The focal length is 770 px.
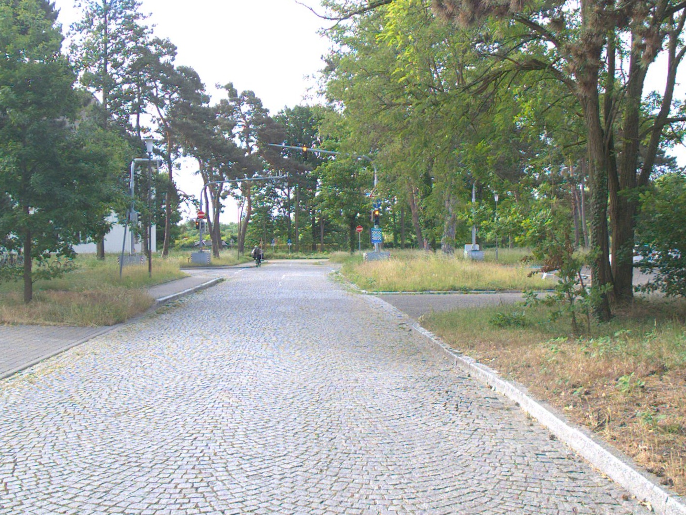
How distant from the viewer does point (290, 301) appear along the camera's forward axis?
21.1 metres

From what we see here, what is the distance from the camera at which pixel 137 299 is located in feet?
62.1

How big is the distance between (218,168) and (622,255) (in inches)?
2119

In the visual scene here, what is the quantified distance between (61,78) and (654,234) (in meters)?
13.5

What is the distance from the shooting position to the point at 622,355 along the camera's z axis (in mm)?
8324

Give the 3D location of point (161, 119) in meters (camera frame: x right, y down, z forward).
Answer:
(-15.95, -11.57, 67.23)

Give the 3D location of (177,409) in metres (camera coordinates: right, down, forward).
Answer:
(-1.57, 1.38, 7.30)

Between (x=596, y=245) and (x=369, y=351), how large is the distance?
4.57m

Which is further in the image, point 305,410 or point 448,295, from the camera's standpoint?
point 448,295

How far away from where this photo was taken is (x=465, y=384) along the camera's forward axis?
883 cm

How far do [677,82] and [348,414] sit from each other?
38.0 feet

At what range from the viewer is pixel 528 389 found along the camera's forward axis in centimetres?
790

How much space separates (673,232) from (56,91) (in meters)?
13.6

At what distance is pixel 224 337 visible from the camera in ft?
43.2

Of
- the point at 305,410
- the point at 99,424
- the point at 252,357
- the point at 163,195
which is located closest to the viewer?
the point at 99,424

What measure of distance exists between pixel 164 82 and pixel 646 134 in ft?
169

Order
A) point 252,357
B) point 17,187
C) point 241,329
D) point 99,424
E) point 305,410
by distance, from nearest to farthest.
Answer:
point 99,424
point 305,410
point 252,357
point 241,329
point 17,187

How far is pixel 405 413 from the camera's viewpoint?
721cm

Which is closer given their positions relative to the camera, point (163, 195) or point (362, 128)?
point (362, 128)

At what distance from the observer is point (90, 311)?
16.4 meters

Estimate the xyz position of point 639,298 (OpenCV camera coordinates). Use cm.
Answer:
(547, 72, 1448)

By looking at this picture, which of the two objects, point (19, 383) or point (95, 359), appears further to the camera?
point (95, 359)

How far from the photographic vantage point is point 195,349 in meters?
11.7
